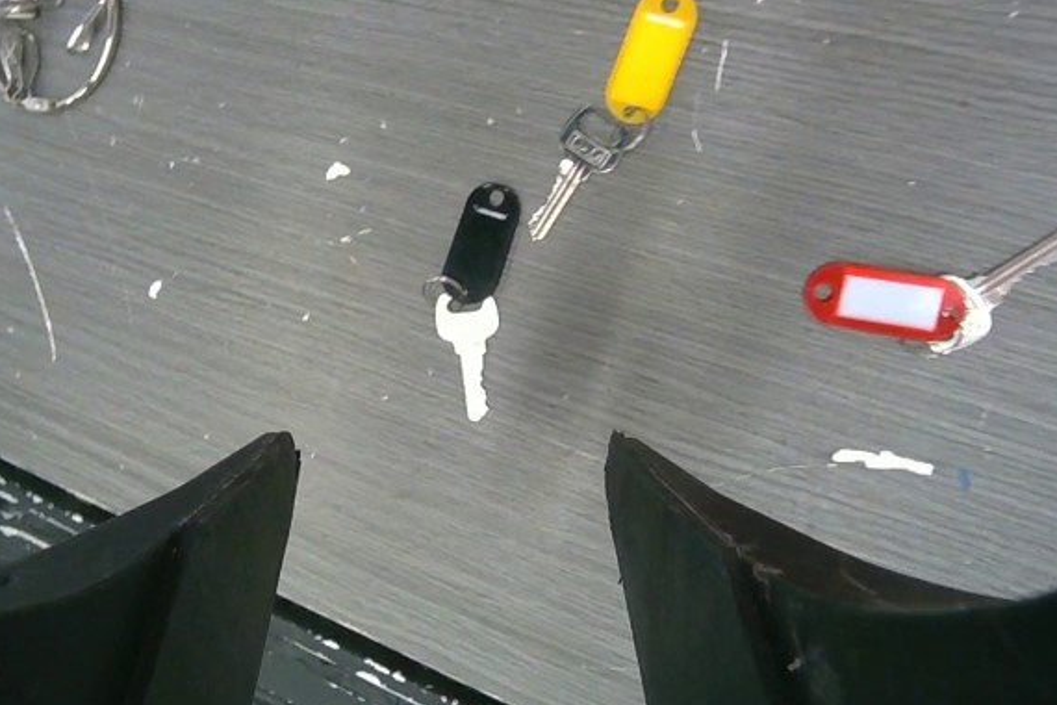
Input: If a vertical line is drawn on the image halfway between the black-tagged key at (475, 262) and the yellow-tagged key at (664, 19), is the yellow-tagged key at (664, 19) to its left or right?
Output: Right
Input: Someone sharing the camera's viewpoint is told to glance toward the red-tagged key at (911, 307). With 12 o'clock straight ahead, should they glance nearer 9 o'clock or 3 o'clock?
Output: 3 o'clock
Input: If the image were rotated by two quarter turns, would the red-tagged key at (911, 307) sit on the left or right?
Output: Left
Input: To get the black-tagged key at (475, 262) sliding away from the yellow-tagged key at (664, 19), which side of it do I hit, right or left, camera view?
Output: Right
